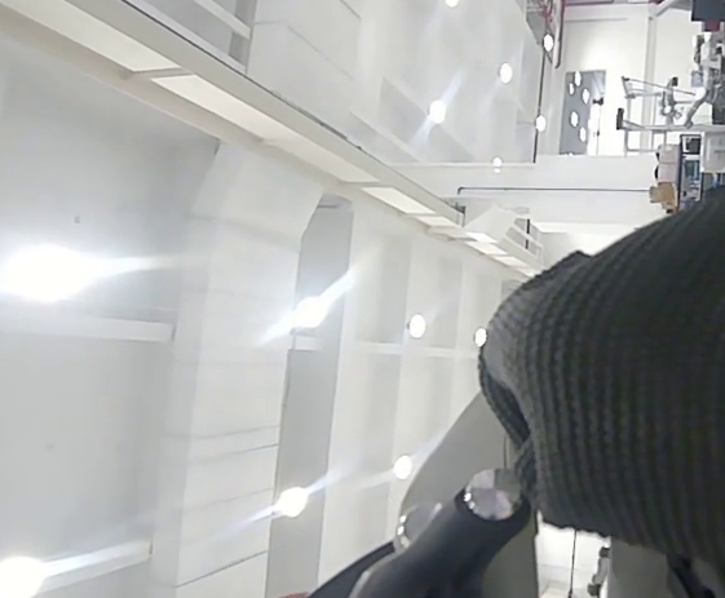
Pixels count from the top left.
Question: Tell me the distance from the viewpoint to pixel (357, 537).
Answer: In camera coordinates, pixel (357, 537) has a depth of 5.925 m.

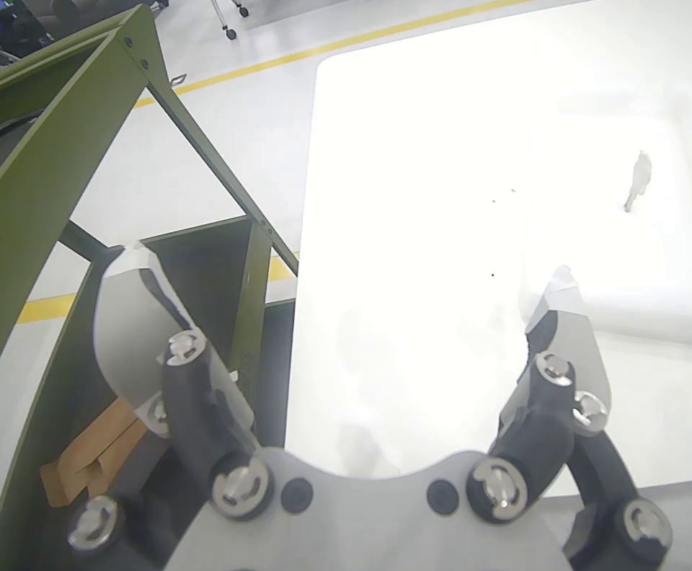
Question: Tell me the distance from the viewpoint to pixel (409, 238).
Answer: In camera coordinates, pixel (409, 238) has a depth of 0.345 m.

